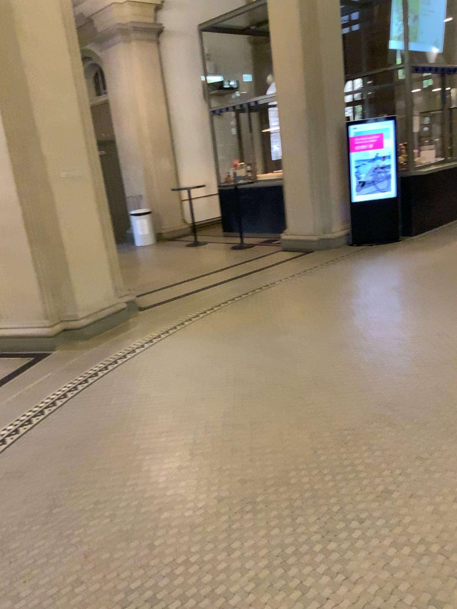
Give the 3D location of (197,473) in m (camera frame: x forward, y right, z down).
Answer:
(2.62, -0.15, 0.91)

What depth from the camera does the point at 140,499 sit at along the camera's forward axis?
247 centimetres

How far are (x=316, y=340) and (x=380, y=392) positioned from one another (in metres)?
1.05

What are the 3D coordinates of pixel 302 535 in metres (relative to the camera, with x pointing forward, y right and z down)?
(2.12, 0.31, 0.99)

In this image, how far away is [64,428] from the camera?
3270 mm

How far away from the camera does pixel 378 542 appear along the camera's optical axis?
203 cm

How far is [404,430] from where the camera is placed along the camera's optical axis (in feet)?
9.05

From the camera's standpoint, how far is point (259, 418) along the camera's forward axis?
309 centimetres

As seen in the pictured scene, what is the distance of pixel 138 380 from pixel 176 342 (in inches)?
29.6

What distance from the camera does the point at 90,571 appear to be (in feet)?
6.83

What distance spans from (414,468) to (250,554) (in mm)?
915

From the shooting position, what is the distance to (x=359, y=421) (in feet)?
9.57

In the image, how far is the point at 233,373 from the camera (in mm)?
3781

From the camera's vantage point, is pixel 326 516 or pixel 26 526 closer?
pixel 326 516

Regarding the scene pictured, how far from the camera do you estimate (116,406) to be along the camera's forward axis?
3473mm

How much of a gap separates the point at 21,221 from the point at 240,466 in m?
3.20

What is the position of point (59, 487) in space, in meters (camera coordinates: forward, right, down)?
(2.66, -0.88, 0.99)

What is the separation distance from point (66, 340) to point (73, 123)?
2058mm

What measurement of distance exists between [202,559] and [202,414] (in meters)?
1.21
